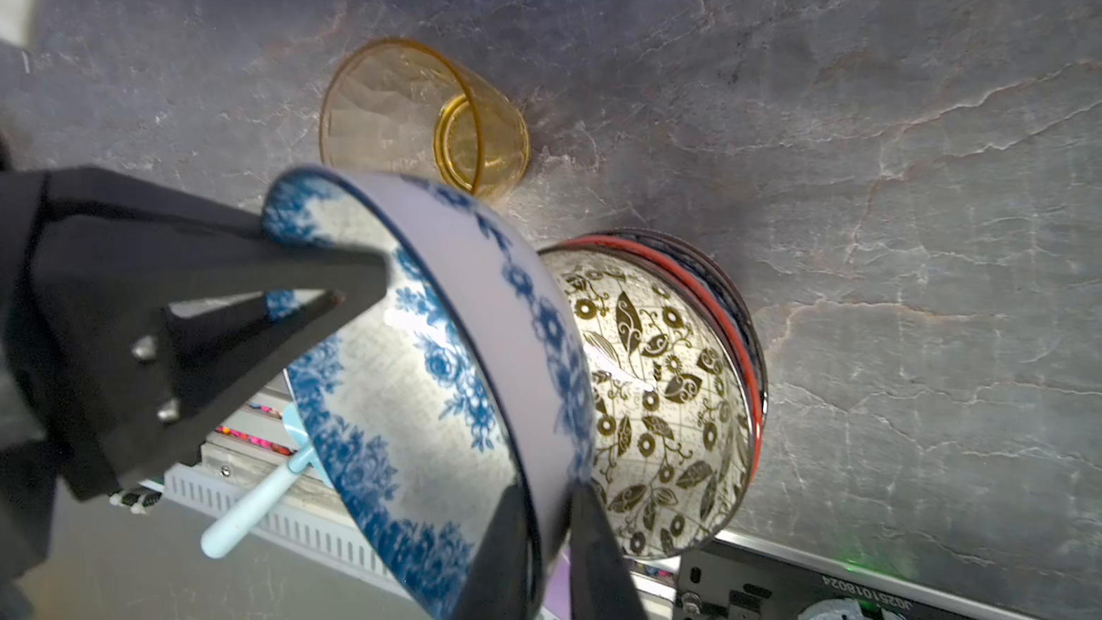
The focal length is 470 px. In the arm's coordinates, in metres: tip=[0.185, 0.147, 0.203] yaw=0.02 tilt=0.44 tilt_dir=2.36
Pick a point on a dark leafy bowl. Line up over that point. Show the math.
Dark leafy bowl: pixel (662, 383)
Going straight down, the gripper lands at: (622, 333)
Gap right in the image ≈ 0.017 m
Gap up in the image ≈ -0.019 m
Image right, in the arm's axes = (cos(yaw), sin(yaw)) = (cos(0.02), sin(0.02)) = (1.000, 0.020)
Image up, in the arm's axes = (-sin(yaw), cos(yaw)) = (-0.020, 1.000)
Move = gap right * image right + gap up * image up = 0.017 * (1.000, 0.020) + (-0.019) * (-0.020, 1.000) = (0.017, -0.019) m
New position = tip + move = (0.185, 0.147) + (0.017, -0.019) = (0.202, 0.128) m
Distance to move = sqrt(0.017^2 + (-0.019)^2) = 0.025 m
Lined up before moving (within 0.02 m)? 0.025 >= 0.02, so no
